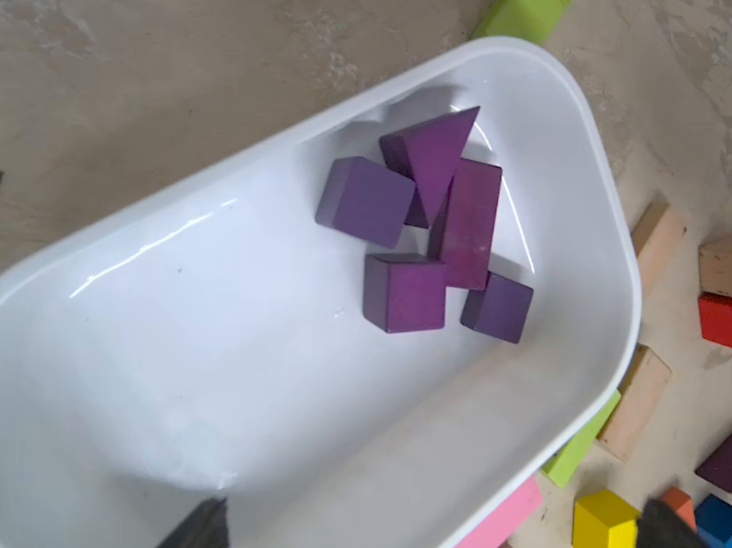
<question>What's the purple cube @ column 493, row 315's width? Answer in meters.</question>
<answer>That'd be about 0.033 meters.</answer>
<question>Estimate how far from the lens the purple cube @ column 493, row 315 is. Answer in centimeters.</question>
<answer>I'd estimate 26.3 centimeters.</answer>
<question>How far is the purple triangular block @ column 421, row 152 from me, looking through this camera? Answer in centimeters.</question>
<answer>Maybe 21.9 centimeters.</answer>
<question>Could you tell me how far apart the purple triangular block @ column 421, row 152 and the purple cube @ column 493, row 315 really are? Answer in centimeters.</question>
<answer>I'd say 9.1 centimeters.</answer>
